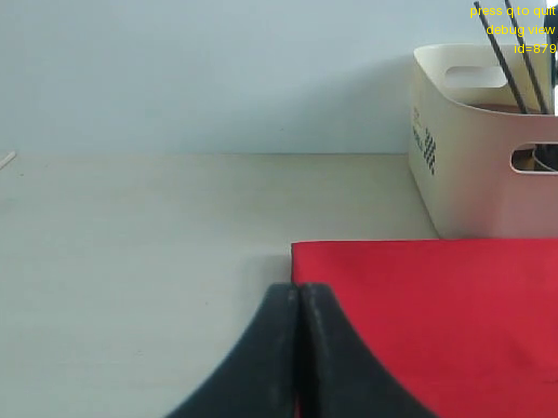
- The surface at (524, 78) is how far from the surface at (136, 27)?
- Straight line: 0.462 meters.
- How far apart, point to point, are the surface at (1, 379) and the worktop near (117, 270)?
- Around 0.130 meters, point to point.
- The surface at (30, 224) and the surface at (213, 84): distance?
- Looks like 0.259 meters.
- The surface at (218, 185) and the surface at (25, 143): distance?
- That's roughly 0.276 meters.
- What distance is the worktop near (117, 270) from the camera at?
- It's about 0.487 meters away.
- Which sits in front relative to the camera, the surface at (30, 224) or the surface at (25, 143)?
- The surface at (30, 224) is nearer the lens.
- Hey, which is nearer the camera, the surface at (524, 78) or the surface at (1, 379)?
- The surface at (1, 379) is nearer.
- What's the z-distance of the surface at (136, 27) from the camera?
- The surface at (136, 27) sits about 0.617 meters away.
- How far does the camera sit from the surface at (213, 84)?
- 0.652 meters from the camera.
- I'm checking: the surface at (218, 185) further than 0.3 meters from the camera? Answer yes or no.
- yes
